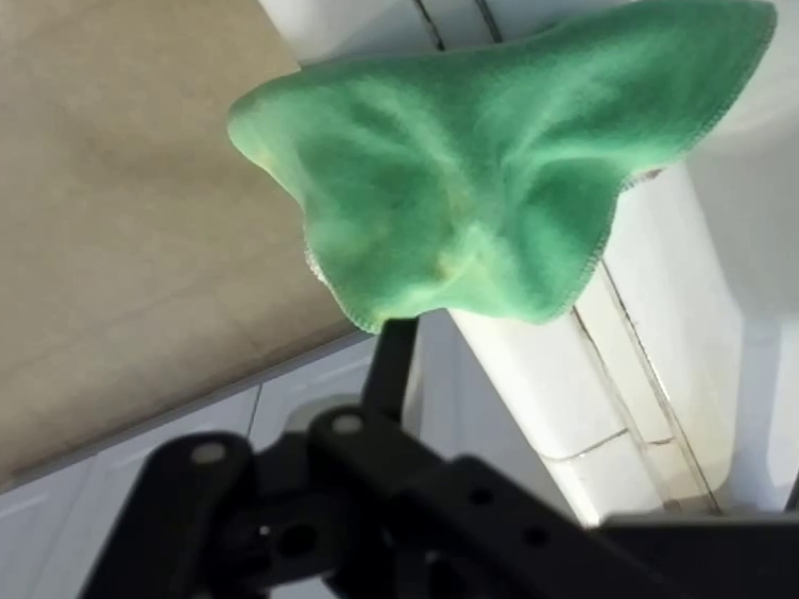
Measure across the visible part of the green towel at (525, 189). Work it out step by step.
Actual size ≈ 7.8 cm
Edges: (496, 46), (551, 318)
Size in pixels = √((551 − 496)² + (318 − 46)²) = 278 px
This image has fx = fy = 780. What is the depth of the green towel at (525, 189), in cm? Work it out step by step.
Distance from the camera = focal length × actual size / size in pixels = 780 × 7.8 / 278 = 21.9 cm
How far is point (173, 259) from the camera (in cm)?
128.5
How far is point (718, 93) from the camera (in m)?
0.218
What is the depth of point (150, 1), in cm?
107.0
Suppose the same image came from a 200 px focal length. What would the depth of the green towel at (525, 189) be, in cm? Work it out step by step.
Distance from the camera = focal length × actual size / size in pixels = 200 × 7.8 / 278 = 5.6 cm
